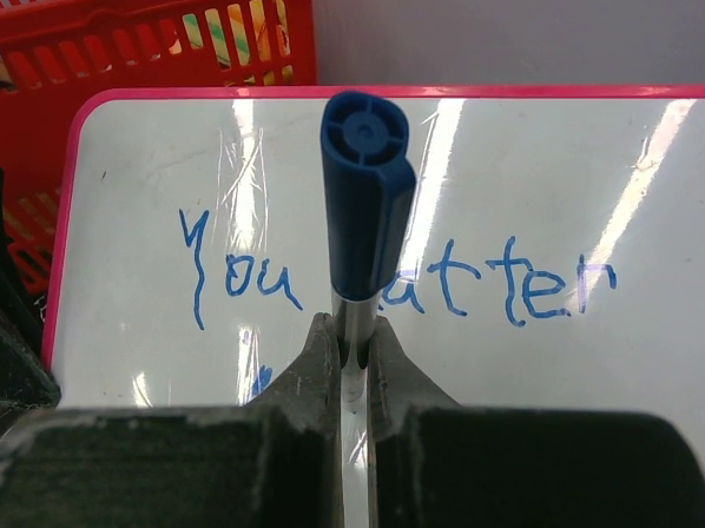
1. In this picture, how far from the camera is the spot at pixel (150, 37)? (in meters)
0.319 meters
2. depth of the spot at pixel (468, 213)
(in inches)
8.1 inches
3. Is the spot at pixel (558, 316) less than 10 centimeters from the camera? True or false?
false
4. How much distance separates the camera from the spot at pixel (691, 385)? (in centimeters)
17.9 centimeters
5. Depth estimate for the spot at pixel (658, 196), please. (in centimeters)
19.3 centimeters
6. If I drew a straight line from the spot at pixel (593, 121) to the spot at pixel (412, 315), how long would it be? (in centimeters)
11.8 centimeters
